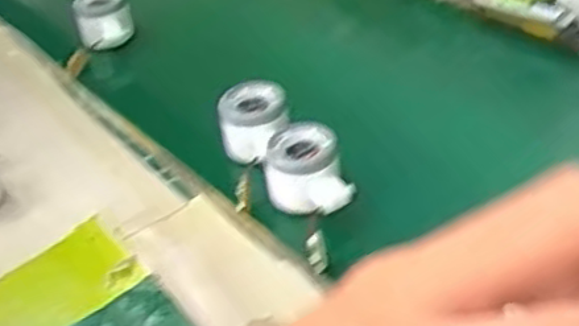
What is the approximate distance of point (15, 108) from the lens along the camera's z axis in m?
0.91

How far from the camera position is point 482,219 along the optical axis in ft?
0.54

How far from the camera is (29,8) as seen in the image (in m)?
2.42

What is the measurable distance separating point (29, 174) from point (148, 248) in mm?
165

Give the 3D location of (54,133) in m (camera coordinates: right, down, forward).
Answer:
(-0.236, -0.029, 0.835)

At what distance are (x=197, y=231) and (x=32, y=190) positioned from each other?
17.3cm

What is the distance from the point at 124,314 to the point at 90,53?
0.41 metres

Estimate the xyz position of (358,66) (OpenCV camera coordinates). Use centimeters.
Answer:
(11.9, -16.7, 144.1)

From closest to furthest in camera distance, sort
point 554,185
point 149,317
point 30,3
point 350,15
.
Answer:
1. point 554,185
2. point 149,317
3. point 350,15
4. point 30,3

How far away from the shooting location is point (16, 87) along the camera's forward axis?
3.030 ft

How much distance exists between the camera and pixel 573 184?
158mm

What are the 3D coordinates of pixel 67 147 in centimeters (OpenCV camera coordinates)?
(-21.4, -1.5, 80.1)

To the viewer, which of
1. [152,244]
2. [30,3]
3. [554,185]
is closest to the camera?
[554,185]

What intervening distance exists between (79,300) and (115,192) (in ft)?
0.39

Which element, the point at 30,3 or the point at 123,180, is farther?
the point at 30,3

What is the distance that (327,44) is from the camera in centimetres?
140.8

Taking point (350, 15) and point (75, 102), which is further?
point (350, 15)

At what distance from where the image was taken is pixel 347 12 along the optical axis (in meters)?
1.32

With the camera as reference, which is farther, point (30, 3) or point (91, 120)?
point (30, 3)

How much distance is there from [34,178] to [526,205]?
26.28 inches

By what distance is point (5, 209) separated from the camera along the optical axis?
738 mm

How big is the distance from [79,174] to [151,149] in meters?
0.07

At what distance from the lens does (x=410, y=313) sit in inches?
6.16
